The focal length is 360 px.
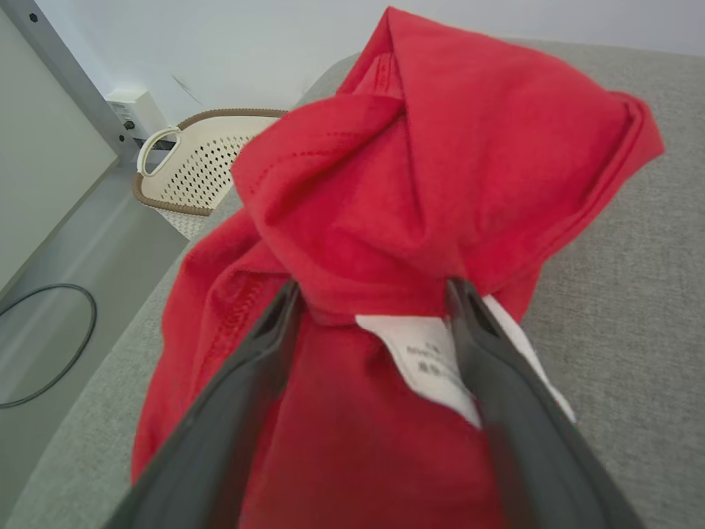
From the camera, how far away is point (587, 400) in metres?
0.089

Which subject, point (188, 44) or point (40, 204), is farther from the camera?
point (40, 204)

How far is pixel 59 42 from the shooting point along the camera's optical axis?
1.798 ft

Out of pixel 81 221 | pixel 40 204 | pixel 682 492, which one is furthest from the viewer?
pixel 81 221

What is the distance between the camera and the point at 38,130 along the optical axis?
0.565 m

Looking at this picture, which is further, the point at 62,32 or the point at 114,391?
the point at 62,32

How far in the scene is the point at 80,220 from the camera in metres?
0.668

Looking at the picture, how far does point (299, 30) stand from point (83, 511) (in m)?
0.511

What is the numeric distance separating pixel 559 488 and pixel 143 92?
0.726m

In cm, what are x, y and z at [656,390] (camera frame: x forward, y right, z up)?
(8.7, 8.1, -3.4)

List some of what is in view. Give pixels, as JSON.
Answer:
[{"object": "garment", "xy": [429, 184]}, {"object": "cream perforated basket", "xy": [195, 176]}, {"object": "label", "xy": [425, 360]}, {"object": "dark cable", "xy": [88, 321]}]

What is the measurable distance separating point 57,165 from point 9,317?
25.4 cm

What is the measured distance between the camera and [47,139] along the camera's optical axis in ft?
1.900

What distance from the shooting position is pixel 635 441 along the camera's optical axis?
0.267 ft

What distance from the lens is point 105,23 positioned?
0.517m

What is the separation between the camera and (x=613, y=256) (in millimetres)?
111

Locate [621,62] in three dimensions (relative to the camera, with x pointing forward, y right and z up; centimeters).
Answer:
(18.3, 14.6, 11.1)

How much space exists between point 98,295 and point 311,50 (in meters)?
0.475
